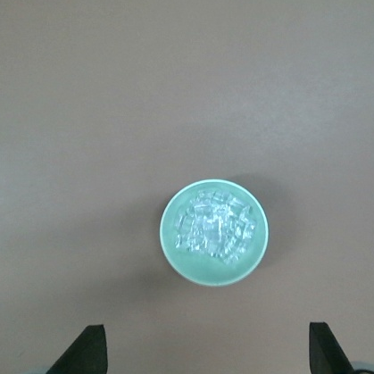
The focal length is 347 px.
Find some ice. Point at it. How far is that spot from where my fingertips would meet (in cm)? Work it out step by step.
Where the fingertips would meet: at (207, 330), depth ≈ 16.4 cm
Ice: at (213, 229), depth ≈ 45.4 cm
Ahead = object depth − fingertip depth = 45.4 − 16.4 = 29.0 cm
Right of the fingertips ≈ -1.1 cm
Down from the fingertips ≈ -2.7 cm
Distance = √(ahead² + right² + down²) = √(29.0² + (-1.1)² + (-2.7)²) = 29.1 cm
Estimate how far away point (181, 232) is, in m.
0.451
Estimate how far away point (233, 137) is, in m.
0.463
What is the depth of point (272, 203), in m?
0.474
